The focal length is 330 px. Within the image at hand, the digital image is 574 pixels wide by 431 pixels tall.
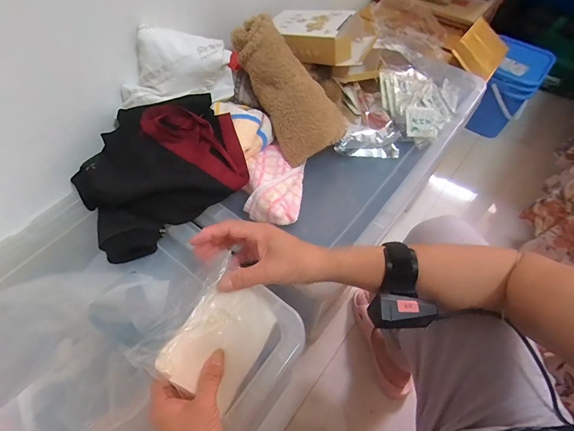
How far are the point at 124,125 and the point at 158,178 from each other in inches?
3.76

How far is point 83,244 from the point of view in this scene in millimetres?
553

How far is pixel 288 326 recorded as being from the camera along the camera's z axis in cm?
47.0

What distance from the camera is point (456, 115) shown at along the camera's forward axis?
2.359 ft

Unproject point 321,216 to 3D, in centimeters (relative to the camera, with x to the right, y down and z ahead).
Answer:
(8.6, 0.4, 83.4)

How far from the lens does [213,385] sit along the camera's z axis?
13.03 inches

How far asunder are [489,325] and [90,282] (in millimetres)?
572

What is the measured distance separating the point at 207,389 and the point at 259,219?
0.278 m

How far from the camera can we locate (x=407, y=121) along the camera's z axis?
2.104 feet

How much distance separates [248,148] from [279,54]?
0.177 metres

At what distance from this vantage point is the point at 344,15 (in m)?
0.660

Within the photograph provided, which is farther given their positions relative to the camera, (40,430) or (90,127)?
(90,127)

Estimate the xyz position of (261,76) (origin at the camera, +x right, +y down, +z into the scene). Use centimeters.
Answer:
(-4.4, -24.2, 57.7)

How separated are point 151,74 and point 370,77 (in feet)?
1.433

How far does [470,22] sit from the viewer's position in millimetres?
1008

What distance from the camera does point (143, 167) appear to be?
0.540m

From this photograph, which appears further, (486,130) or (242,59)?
(486,130)

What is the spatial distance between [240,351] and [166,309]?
16.3cm

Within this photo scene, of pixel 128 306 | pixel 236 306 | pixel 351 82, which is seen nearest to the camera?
pixel 236 306

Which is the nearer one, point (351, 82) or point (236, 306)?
point (236, 306)

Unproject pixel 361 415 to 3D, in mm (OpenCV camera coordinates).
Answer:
(171, 456, 752)

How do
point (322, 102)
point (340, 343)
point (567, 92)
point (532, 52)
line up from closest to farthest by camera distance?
point (322, 102) < point (340, 343) < point (532, 52) < point (567, 92)

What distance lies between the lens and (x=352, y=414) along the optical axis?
75.6 centimetres
